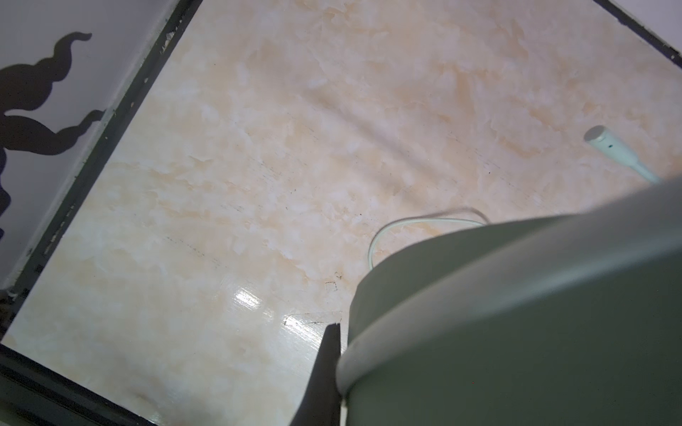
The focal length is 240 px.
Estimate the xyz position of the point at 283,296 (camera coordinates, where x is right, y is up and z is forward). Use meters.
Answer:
(-0.073, -0.105, 0.285)

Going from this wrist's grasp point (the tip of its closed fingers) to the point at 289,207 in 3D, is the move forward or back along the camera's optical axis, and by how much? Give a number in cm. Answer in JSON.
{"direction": "forward", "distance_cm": 19.1}

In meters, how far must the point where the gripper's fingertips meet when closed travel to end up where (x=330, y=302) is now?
0.206

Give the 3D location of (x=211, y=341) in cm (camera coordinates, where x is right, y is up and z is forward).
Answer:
(-15.6, -15.2, 27.8)

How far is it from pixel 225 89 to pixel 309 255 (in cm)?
20.7

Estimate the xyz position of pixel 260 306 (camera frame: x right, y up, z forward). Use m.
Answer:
(-0.100, -0.116, 0.283)

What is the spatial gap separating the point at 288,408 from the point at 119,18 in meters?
0.469

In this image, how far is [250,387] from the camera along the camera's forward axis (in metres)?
0.282

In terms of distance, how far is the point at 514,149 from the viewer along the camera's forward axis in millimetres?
308

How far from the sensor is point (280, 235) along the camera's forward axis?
284 mm

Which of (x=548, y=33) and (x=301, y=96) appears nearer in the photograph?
(x=301, y=96)

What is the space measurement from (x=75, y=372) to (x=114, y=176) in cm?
20.9

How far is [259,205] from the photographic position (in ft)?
0.924

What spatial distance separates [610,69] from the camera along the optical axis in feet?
1.046

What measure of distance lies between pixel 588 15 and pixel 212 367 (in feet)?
2.078

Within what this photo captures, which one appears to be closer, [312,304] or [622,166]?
[312,304]

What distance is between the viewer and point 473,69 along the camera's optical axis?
30.3 centimetres

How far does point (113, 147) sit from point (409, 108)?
0.348 meters

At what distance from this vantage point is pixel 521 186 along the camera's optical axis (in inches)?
12.15

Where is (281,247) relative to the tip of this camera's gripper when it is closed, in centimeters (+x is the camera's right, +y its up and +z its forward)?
(-7.5, 0.1, 19.0)

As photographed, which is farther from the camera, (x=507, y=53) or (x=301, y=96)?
(x=507, y=53)

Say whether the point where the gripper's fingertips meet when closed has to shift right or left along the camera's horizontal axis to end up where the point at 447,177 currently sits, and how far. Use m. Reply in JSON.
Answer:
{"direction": "right", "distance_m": 0.130}

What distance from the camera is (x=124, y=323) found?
270 mm

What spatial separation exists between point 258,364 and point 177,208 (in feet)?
0.641

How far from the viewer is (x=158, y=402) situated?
27.4cm
